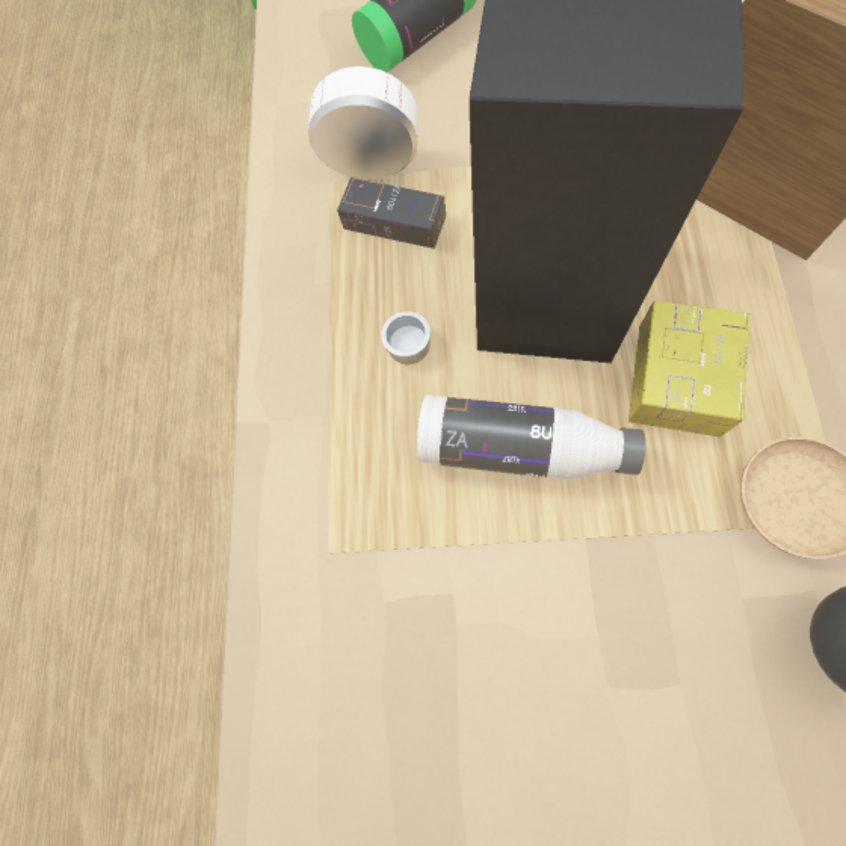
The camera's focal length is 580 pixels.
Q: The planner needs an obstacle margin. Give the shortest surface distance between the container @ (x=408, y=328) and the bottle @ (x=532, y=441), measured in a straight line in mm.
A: 36 mm.
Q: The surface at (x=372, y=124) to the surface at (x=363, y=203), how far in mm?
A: 56 mm.
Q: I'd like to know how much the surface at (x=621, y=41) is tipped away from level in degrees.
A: 0 deg.
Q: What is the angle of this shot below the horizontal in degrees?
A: 72 deg.
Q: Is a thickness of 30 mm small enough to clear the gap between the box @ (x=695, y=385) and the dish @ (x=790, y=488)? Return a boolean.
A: False
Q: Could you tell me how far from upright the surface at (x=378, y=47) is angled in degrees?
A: 1 deg.
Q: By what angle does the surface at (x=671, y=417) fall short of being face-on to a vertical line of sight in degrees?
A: 90 deg.
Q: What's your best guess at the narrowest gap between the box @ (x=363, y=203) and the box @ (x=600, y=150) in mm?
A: 41 mm.
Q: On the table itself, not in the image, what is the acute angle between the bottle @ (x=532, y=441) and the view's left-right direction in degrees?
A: 8 deg.
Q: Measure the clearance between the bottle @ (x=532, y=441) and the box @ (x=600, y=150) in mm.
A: 48 mm.
